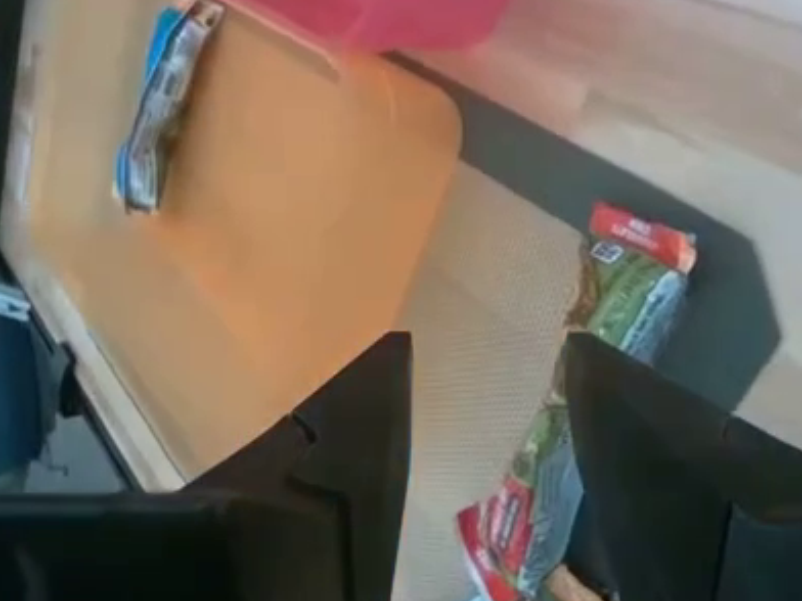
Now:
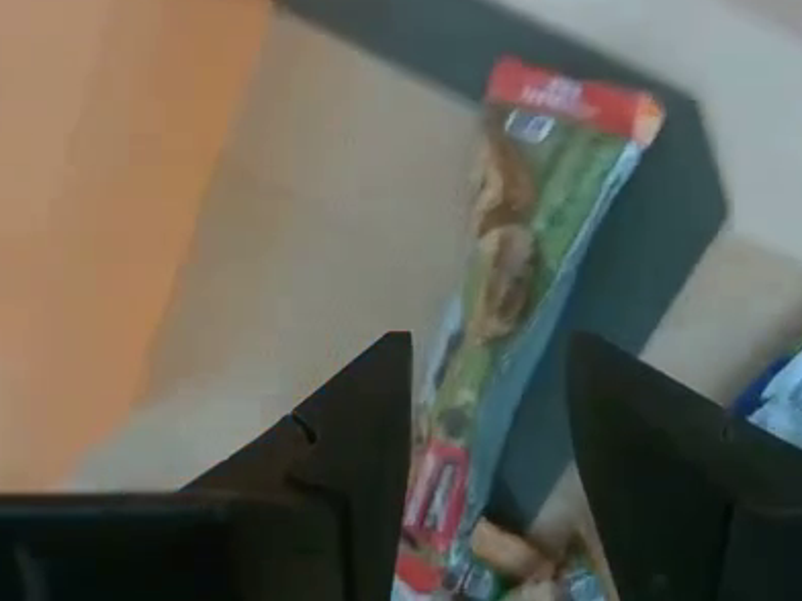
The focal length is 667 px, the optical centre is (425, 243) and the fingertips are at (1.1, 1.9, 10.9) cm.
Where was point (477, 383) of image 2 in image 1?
[540, 441]
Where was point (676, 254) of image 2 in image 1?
[737, 370]
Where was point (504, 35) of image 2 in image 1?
[611, 187]
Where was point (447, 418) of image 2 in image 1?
[517, 462]
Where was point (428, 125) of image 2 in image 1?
[555, 249]
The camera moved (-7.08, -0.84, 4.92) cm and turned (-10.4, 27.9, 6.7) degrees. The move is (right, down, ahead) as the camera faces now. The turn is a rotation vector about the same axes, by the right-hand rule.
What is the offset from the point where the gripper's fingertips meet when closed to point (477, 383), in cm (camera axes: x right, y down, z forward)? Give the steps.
In image 1: (540, 441)
Lens distortion: small
Corrected for the turn = (540, 441) rotated by (10.4, -27.9, -6.7) degrees = (224, 321)
Parallax in x = 224 - 477 = -253 px
Pixels from centre = 224 - 425 = -201 px
Depth = (focal length * move right - pixels from centre * move ahead) / parallax = (667 * (-7.08) - (-201) * 4.92) / (-253) = (-4722.36 - (-988.92)) / (-253) = -3733.44 / (-253) = 14.8 cm
Right of the camera = (x - centre x) * depth / focal length = (477 - 425) * 14.8 / 667 = 1.2 cm
Down from the camera = (y - centre y) * depth / focal length = (383 - 243) * 14.8 / 667 = 3.1 cm
Offset = (right, down, depth) - fingertips = (1.2, 3.1, 14.8) - (1.1, 1.9, 10.9) = (0.1, 1.2, 3.9) cm
Would the fingertips close on that exact spot? no
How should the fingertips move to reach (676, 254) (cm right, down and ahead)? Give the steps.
In image 1: (737, 370)
Lens distortion: small
Corrected for the turn = (737, 370) rotated by (10.4, -27.9, -6.7) degrees = (395, 224)
Parallax in x = 395 - 676 = -281 px
Pixels from centre = 395 - 425 = -30 px
Depth = (focal length * move right - pixels from centre * move ahead) / parallax = (667 * (-7.08) - (-30) * 4.92) / (-281) = (-4722.36 - (-147.6)) / (-281) = -4574.76 / (-281) = 16.3 cm
Right of the camera = (x - centre x) * depth / focal length = (676 - 425) * 16.3 / 667 = 6.1 cm
Down from the camera = (y - centre y) * depth / focal length = (254 - 243) * 16.3 / 667 = 0.3 cm
Offset = (right, down, depth) - fingertips = (6.1, 0.3, 16.3) - (1.1, 1.9, 10.9) = (5.0, -1.6, 5.4) cm
Would the fingertips close on that exact spot? no
